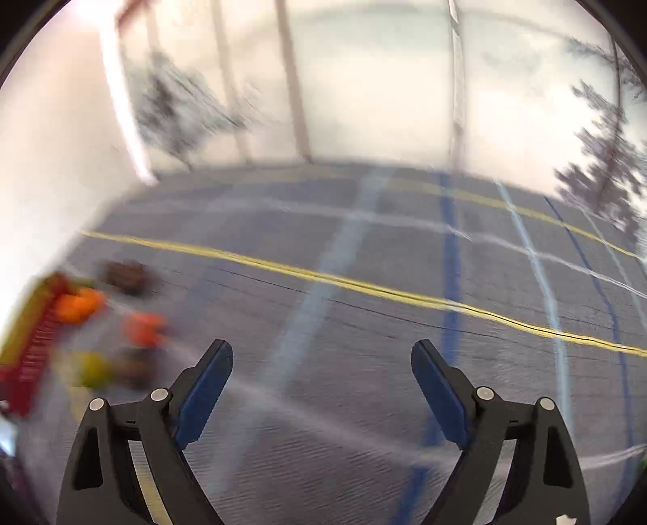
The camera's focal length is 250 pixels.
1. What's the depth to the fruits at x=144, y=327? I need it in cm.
15.8 cm
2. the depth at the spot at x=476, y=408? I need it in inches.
2.4 in
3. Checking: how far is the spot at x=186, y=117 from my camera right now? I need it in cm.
102.3 cm
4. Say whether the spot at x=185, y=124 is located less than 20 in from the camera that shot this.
no
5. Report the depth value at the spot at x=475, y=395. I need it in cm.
6.5 cm
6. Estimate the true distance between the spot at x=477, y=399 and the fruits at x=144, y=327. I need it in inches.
8.5 in
